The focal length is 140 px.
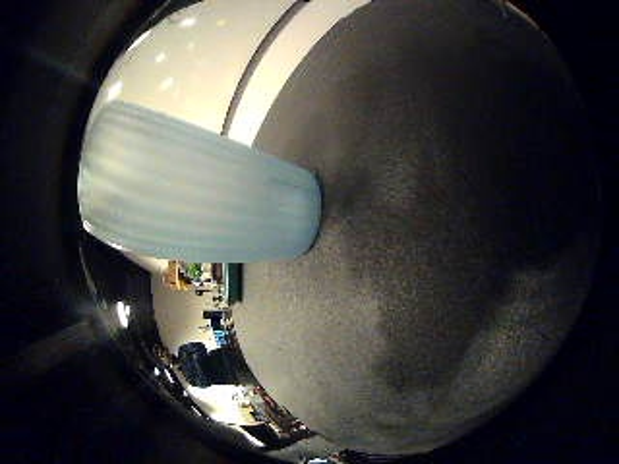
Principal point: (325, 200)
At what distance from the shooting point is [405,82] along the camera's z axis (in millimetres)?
72

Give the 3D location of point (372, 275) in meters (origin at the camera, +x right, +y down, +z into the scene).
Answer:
(0.016, 0.039, 0.065)

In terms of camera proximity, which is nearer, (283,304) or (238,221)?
(238,221)

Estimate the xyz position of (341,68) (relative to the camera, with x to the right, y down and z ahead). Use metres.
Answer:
(0.003, -0.151, 0.138)

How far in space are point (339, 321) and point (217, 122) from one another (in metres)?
0.726

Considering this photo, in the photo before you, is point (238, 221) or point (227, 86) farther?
point (227, 86)

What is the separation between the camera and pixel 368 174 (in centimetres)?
8.0

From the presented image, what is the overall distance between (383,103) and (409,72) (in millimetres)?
30

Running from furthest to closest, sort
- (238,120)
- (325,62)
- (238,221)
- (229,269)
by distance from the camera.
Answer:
(238,120) > (229,269) > (325,62) > (238,221)

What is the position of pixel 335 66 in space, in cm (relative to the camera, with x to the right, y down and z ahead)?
(-0.4, -16.9, 15.0)

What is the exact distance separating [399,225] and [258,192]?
70mm

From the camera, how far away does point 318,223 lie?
0.326 ft

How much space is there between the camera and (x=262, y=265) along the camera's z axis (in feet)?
0.572

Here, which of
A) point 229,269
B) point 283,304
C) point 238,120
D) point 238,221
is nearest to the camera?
point 238,221

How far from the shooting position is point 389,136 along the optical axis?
0.246ft

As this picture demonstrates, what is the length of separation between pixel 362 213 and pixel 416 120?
57 millimetres

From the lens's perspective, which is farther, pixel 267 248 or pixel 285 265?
pixel 285 265

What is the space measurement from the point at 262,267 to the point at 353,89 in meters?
0.235

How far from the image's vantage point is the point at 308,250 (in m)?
0.105

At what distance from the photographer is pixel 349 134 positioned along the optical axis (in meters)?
0.100

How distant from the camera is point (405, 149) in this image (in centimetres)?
6.7

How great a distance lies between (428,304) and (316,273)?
2.85 inches

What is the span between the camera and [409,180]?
63mm
